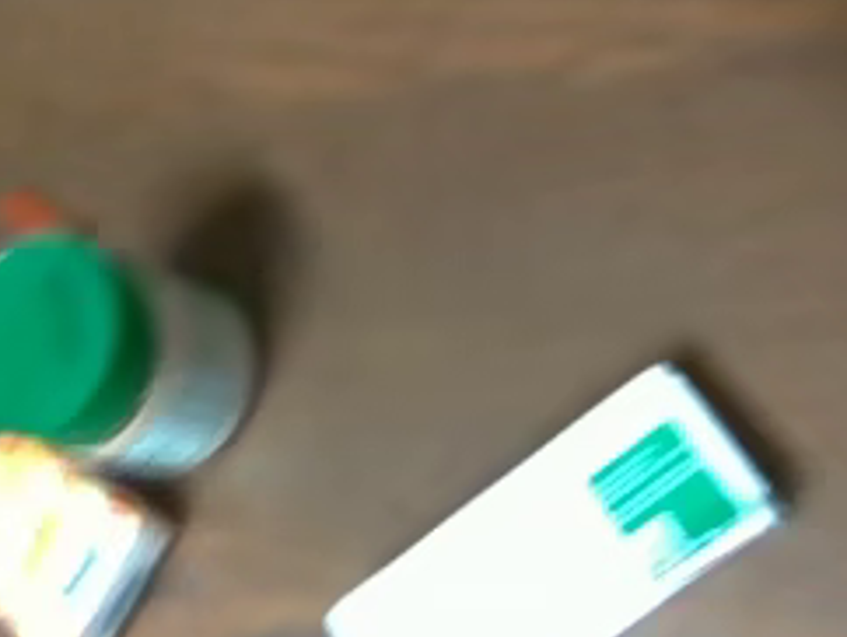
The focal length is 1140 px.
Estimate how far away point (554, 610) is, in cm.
31.4
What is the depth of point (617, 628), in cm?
30.3
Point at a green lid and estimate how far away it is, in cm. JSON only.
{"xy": [61, 341], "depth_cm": 34.0}
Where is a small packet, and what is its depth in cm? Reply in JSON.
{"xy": [54, 540], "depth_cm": 38.9}
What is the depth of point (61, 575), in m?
0.38
